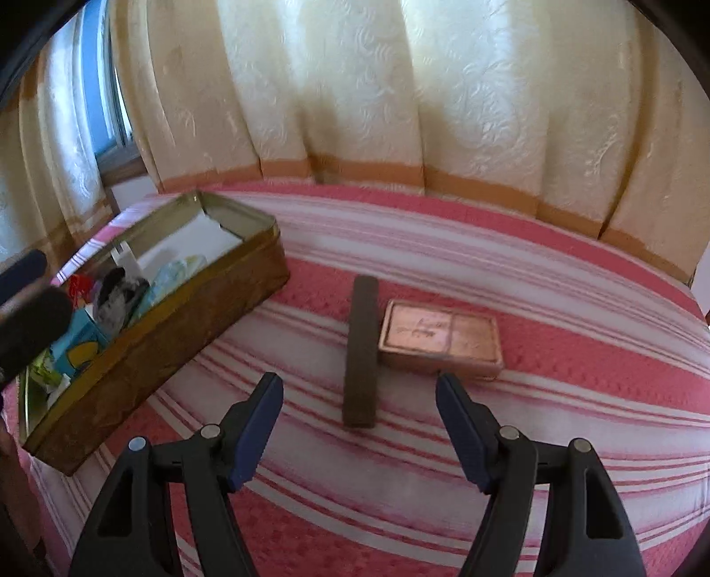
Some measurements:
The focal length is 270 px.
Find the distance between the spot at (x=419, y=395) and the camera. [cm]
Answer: 14.4 cm
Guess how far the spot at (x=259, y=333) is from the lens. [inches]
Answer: 7.1 in
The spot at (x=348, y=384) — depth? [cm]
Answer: 12.8 cm
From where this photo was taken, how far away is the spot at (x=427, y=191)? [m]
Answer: 0.326 m
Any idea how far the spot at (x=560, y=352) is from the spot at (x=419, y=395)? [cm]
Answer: 11.2 cm
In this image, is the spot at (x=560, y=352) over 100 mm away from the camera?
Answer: Yes
